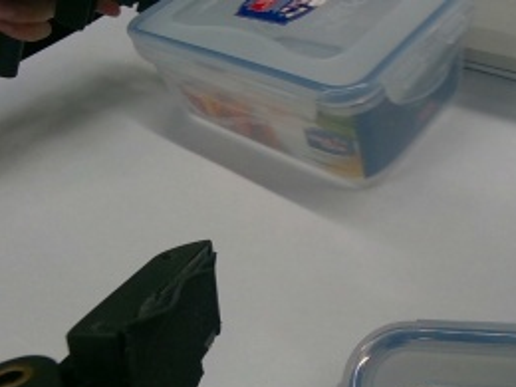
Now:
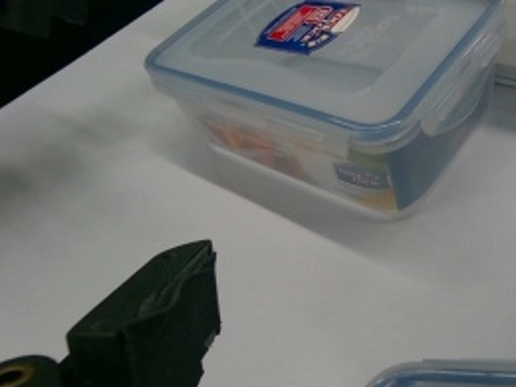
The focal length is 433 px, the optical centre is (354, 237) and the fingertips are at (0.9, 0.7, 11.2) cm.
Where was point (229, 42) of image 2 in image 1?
[211, 11]
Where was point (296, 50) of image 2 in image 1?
[274, 20]
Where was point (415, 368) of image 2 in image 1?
[409, 327]
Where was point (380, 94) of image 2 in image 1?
[349, 61]
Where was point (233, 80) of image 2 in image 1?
[213, 45]
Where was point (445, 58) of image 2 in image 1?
[412, 32]
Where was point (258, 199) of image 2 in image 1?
[231, 167]
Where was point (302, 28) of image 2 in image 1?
[282, 1]
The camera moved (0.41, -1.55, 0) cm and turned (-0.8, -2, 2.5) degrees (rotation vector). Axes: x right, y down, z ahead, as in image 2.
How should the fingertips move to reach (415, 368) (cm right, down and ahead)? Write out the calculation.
Same point in image 1: (409, 327)
Lens distortion: small
Without the rotation = (409, 327) rotated by (0.8, 2, -2.5) degrees = (428, 318)
Shift in y = 318 - 368 = -50 px
Pixels from centre = 318 - 237 = 81 px
Depth = (focal length × move down - pixels from centre × move ahead) / shift = (433 × (-1.55) - 81 × 0) / (-50) = (-671.15 - 0) / (-50) = -671.15 / (-50) = 13.4 cm
Right of the camera = (x - centre x) × depth / focal length = (415 - 354) × 13.4 / 433 = 1.9 cm
Down from the camera = (y - centre y) × depth / focal length = (368 - 237) × 13.4 / 433 = 4.1 cm
From the fingertips = (right, down, depth) - fingertips = (1.9, 4.1, 13.4) - (0.9, 0.7, 11.2) = (1.0, 3.4, 2.2) cm
Is that point where the fingertips would close? no
